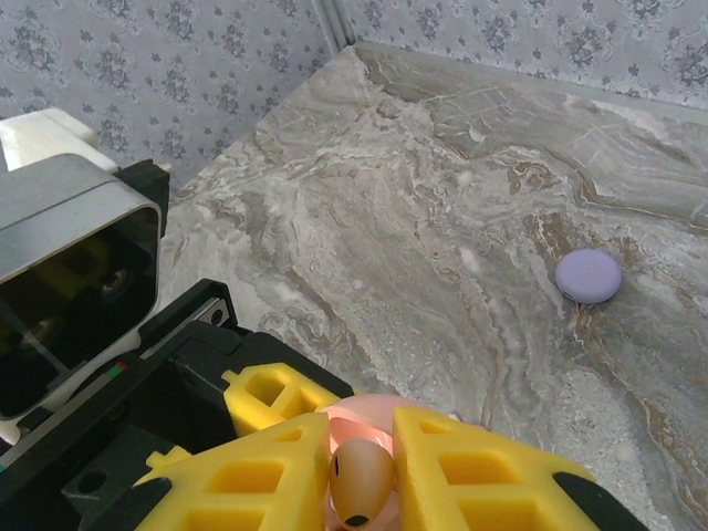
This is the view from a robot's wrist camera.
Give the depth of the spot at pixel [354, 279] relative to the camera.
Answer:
0.452 m
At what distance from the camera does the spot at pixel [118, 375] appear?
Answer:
0.124 m
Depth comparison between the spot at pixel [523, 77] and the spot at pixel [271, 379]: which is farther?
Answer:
the spot at pixel [523, 77]
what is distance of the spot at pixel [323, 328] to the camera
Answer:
0.430 m
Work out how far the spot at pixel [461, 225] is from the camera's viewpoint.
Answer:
0.449 m
